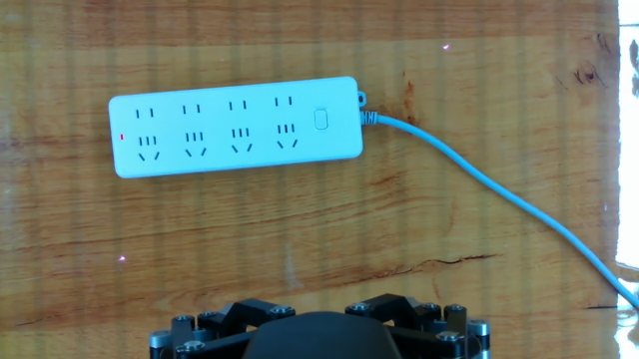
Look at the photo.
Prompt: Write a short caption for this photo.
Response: White power strip on a wooden surface

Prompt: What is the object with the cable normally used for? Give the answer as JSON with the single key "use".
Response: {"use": "supplying electricity to several plugged-in devices at once"}

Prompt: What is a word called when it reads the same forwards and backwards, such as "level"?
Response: A word like that is called a palindrome.

Prompt: Length of the straight line joining the red light at 121,136 and point 331,18? Use centimetres.
Response: 22.8 cm

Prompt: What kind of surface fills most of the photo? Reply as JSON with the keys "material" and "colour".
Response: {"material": "wood", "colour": "brown"}

